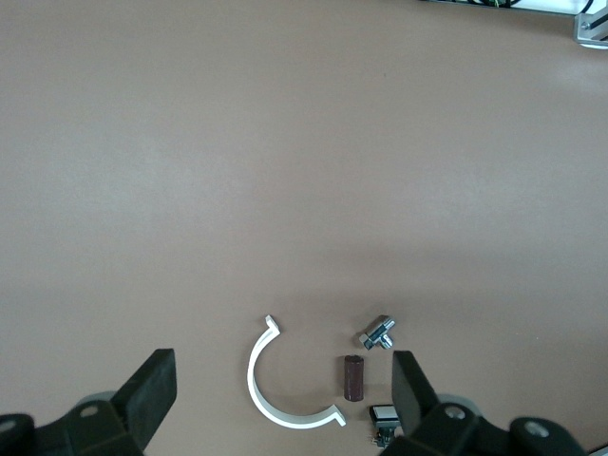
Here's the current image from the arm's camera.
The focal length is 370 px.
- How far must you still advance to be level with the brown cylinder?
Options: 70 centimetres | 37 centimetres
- 37 centimetres
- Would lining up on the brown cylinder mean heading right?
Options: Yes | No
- Yes
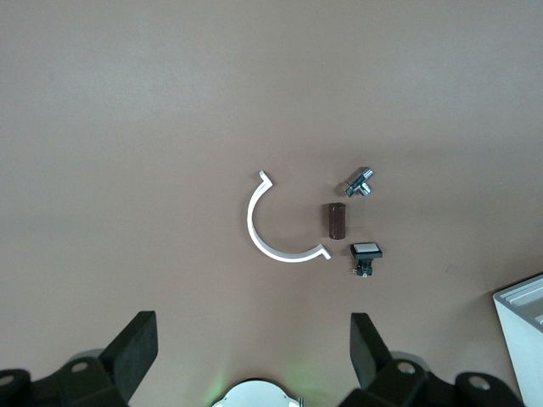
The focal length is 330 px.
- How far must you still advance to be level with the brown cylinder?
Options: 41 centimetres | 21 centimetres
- 41 centimetres
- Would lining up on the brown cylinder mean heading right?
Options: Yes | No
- Yes
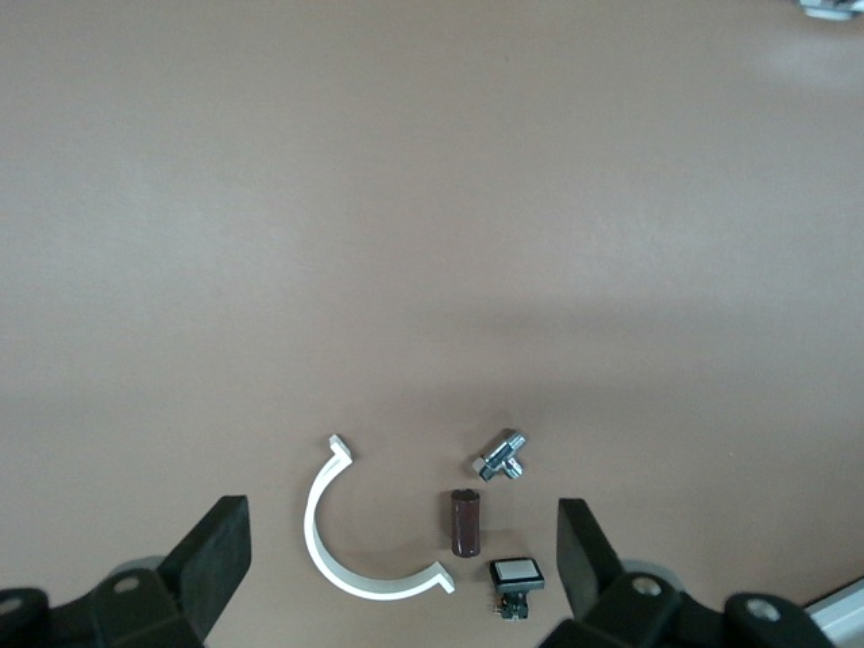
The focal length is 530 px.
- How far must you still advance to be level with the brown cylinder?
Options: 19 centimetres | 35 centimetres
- 35 centimetres
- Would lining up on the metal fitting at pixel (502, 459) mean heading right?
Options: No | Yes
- Yes
